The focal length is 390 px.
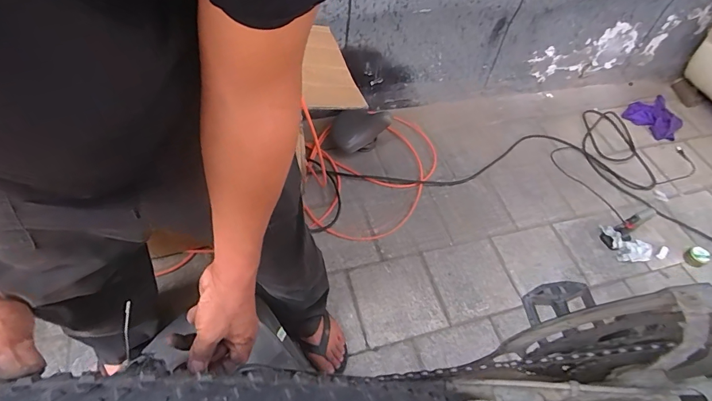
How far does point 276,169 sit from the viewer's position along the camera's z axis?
388mm

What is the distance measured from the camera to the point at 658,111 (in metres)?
1.77

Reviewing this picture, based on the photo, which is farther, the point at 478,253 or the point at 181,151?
the point at 478,253

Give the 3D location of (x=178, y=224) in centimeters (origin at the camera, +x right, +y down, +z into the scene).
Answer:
(-25.5, 3.5, 56.6)

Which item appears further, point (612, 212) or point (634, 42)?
point (634, 42)

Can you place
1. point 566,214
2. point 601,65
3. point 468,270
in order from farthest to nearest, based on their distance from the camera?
point 601,65 → point 566,214 → point 468,270

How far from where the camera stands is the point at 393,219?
133.8 centimetres

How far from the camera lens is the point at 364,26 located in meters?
1.29

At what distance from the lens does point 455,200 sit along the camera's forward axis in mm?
1400

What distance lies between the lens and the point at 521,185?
152.2 centimetres

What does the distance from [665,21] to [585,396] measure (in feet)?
6.27

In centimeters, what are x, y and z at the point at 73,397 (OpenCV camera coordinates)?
(-13.3, 9.3, 18.5)

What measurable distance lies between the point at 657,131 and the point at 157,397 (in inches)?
83.96

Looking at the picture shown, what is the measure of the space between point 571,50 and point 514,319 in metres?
1.18

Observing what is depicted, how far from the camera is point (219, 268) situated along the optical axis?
462 mm

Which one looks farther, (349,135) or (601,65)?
(601,65)

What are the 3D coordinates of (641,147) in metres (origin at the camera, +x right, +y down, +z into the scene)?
(1.207, -0.225, 1.661)

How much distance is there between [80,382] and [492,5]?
4.946 ft

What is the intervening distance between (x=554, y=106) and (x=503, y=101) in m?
0.25

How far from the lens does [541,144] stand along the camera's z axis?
164.4cm

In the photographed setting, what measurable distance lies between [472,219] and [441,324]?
0.42 m

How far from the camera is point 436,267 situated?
1.25 metres

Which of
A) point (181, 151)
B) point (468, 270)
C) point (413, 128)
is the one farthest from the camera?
point (413, 128)
